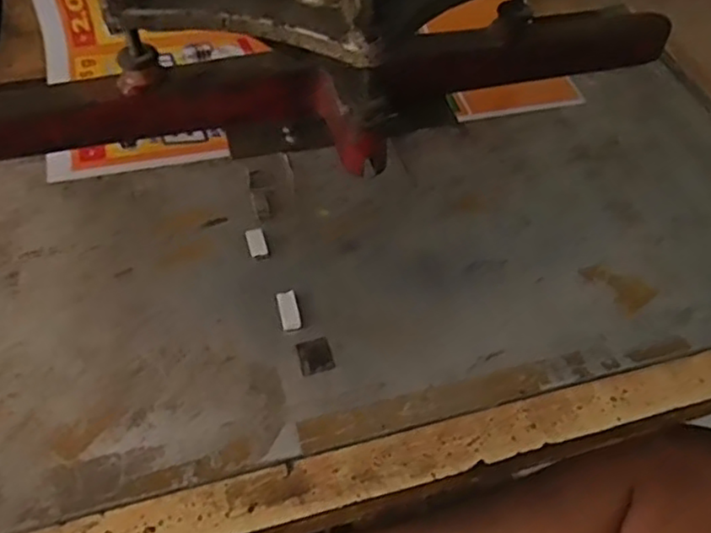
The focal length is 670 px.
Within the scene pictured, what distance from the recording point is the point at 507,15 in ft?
1.432

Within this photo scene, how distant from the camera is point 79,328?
0.456 m

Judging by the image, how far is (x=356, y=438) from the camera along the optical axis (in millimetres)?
411

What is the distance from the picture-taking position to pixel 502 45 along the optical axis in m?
0.444

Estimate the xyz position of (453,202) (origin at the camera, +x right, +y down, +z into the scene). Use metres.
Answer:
(0.080, -0.051, 0.535)

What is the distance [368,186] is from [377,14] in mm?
215

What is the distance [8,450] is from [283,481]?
16.2 cm

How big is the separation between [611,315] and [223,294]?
0.914ft

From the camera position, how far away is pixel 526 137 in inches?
23.13

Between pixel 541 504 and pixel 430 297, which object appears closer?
pixel 430 297

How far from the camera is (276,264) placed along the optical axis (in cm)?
48.8

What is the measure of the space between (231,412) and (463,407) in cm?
14.7

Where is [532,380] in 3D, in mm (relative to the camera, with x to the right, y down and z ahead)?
(118, 76, 437)

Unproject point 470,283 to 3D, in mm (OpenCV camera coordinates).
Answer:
(85, 13, 483)

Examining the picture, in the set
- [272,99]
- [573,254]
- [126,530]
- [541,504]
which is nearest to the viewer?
[126,530]

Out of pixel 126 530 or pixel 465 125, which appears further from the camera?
pixel 465 125

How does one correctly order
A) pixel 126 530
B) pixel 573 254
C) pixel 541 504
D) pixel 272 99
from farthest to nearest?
pixel 541 504 → pixel 573 254 → pixel 272 99 → pixel 126 530

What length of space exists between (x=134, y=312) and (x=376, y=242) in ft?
0.587

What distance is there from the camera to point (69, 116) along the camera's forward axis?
40.3 centimetres

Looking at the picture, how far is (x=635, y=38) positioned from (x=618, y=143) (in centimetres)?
13.5

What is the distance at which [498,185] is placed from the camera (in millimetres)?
550

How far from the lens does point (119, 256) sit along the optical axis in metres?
0.495

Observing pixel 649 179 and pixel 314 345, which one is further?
pixel 649 179
